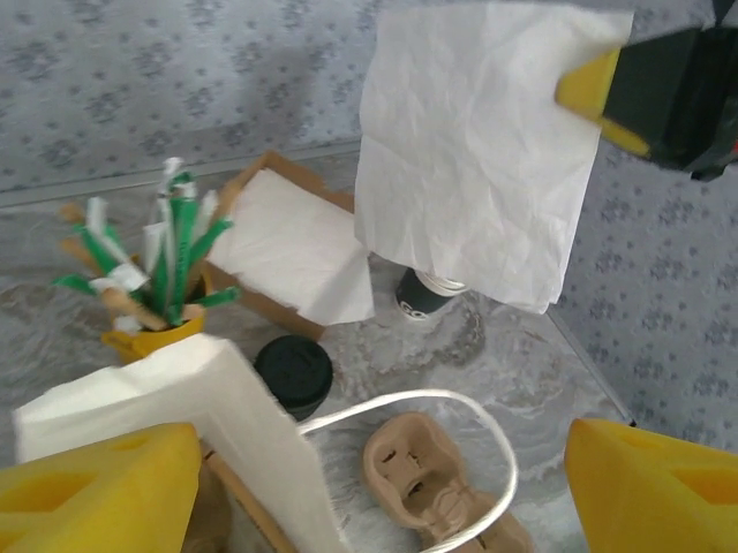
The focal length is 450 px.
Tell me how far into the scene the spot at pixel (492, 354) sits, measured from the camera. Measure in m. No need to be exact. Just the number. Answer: 0.68
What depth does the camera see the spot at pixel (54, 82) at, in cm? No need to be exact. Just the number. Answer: 49
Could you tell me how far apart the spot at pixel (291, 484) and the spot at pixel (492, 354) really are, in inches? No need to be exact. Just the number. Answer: 18
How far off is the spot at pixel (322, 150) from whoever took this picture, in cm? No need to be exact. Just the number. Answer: 80
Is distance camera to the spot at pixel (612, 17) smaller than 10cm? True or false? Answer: false
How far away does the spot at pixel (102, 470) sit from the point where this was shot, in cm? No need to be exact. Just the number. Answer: 7
